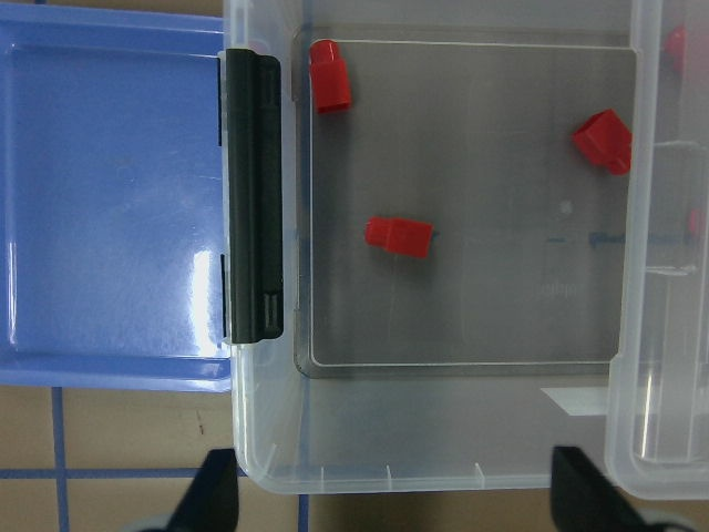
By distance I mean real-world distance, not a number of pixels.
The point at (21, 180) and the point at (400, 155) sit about 13.8 in from each other.
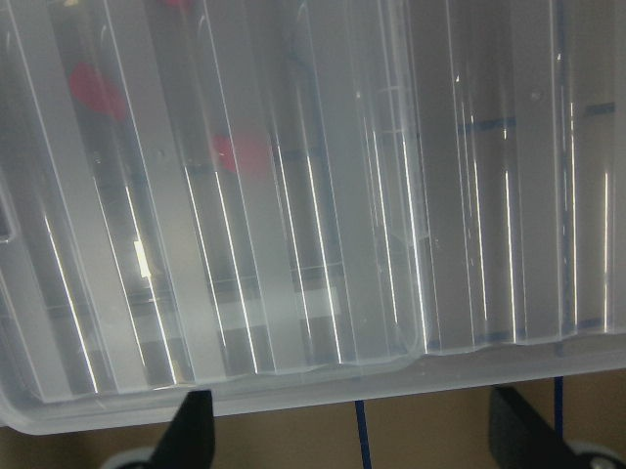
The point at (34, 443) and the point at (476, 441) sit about 21.8 in from each other.
